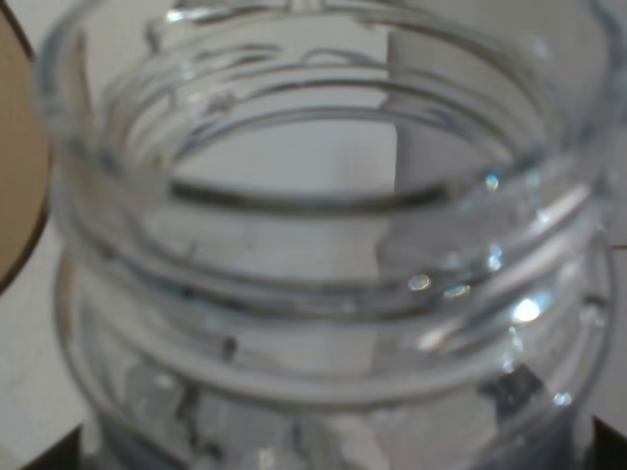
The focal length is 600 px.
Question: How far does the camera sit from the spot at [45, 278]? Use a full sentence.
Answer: The estimated depth of the spot at [45, 278] from the camera is 20.9 centimetres.

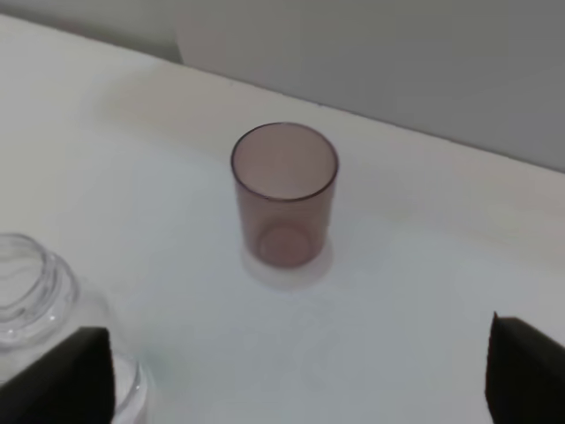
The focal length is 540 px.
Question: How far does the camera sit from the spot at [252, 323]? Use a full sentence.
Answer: The estimated depth of the spot at [252, 323] from the camera is 38.2 centimetres.

